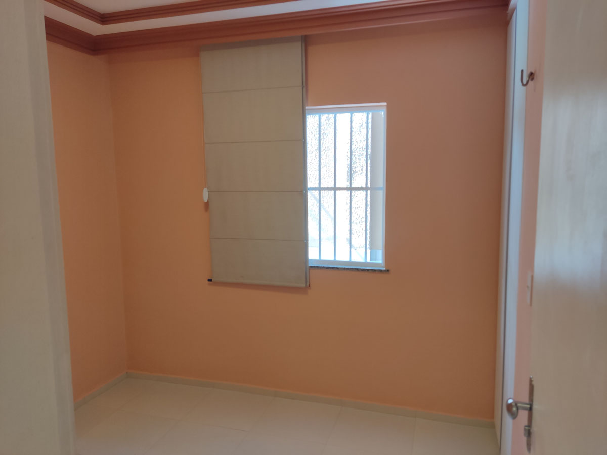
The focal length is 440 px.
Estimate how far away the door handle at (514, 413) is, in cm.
99.0
